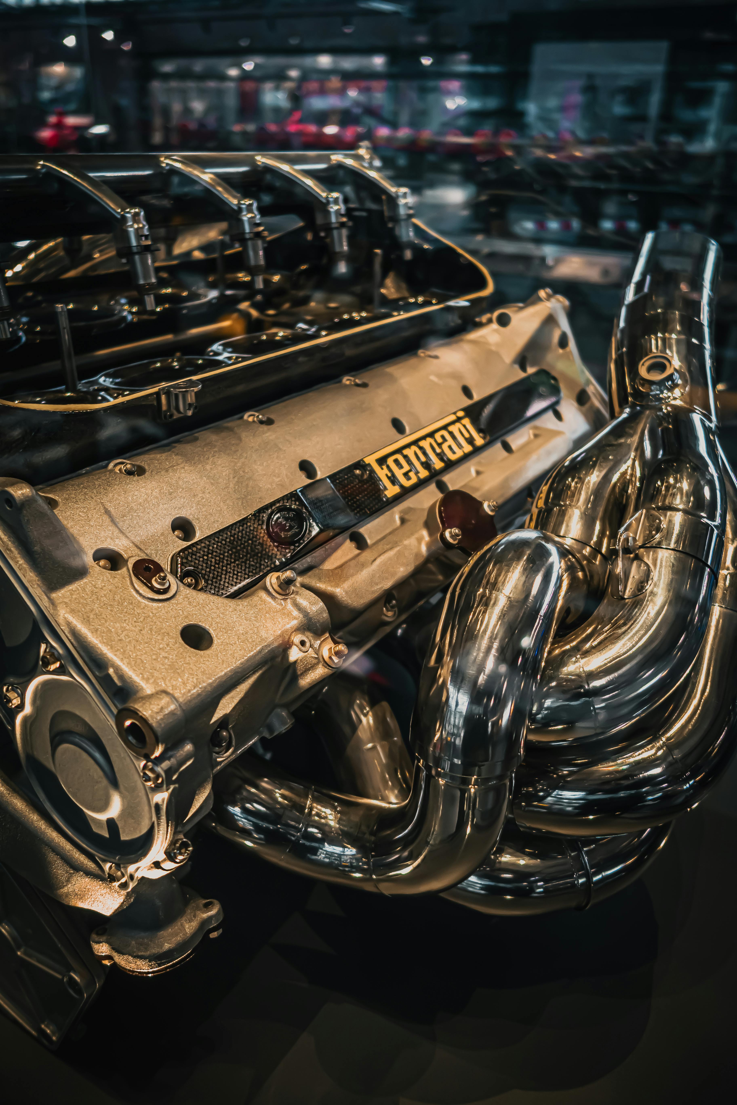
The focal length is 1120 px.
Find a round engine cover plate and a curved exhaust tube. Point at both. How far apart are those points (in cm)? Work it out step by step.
Round engine cover plate: at (83, 770), depth ≈ 66.2 cm
Curved exhaust tube: at (443, 739), depth ≈ 67.6 cm
Offset in the image plane ≈ 21.4 cm
Depth offset = 67.6 - 66.2 = 1.4 cm
Total distance = sqrt(offset in the image plane^2 + depth offset^2) = sqrt(21.4^2 + 1.4^2) = 21.4 cm
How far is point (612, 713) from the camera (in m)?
0.725
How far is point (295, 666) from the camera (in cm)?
69.1
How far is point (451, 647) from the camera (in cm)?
68.7
